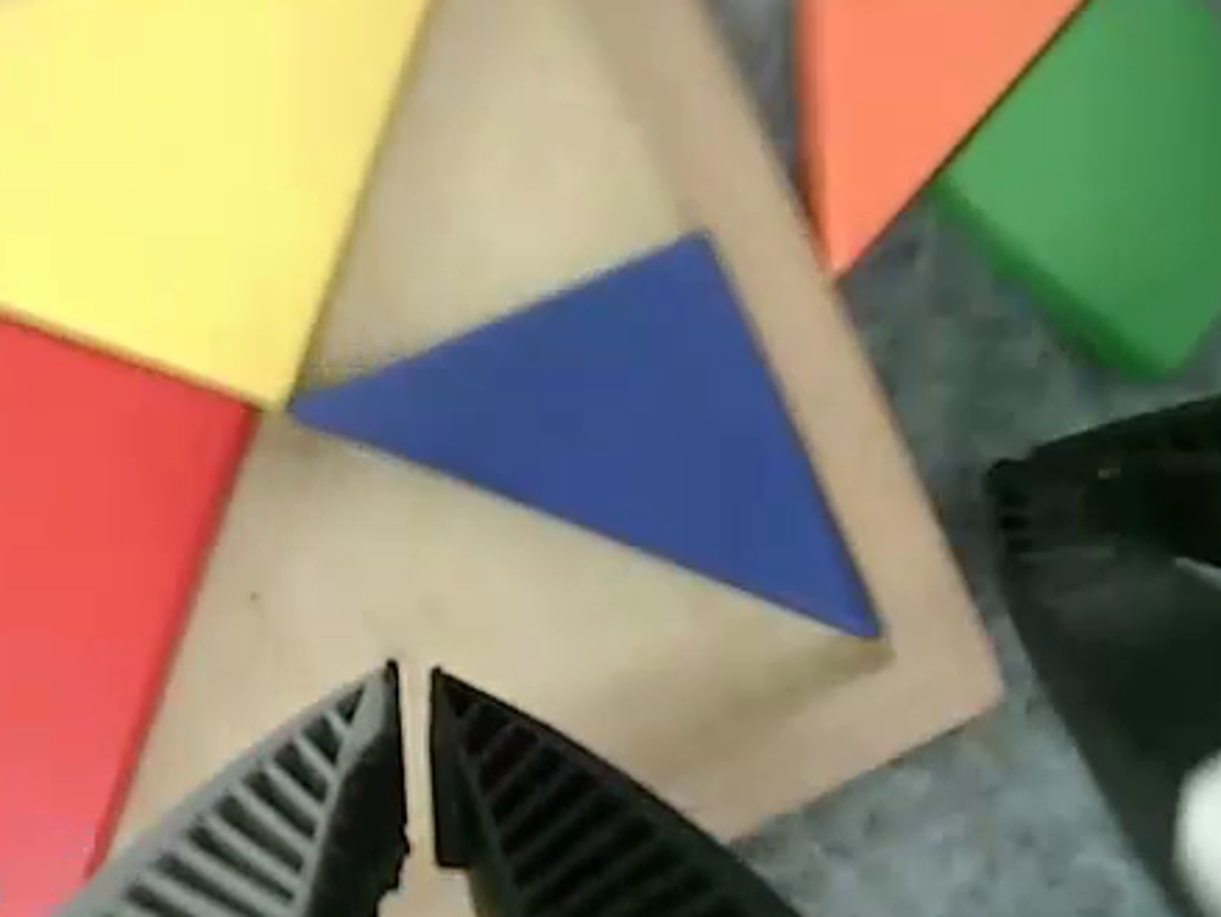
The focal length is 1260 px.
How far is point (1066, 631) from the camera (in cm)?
11.2
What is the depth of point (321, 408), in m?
0.133
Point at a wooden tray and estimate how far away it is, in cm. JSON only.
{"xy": [575, 126], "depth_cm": 13.8}
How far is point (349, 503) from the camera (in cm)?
13.9
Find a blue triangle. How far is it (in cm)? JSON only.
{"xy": [617, 405], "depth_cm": 13.6}
